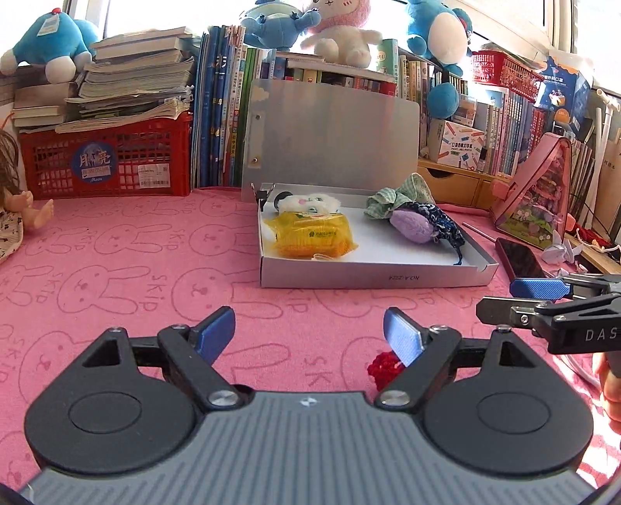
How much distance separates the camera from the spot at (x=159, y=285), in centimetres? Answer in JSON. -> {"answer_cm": 26.0}
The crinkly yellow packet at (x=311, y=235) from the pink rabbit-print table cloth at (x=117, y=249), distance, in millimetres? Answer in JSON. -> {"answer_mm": 238}
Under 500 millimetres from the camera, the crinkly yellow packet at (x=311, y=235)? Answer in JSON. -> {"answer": true}
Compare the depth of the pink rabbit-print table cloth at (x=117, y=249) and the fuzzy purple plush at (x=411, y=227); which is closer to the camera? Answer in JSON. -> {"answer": "pink rabbit-print table cloth"}
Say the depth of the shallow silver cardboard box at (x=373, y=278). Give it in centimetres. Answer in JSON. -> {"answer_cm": 29.5}
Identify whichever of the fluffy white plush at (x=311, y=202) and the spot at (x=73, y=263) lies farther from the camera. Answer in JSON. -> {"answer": "fluffy white plush at (x=311, y=202)"}
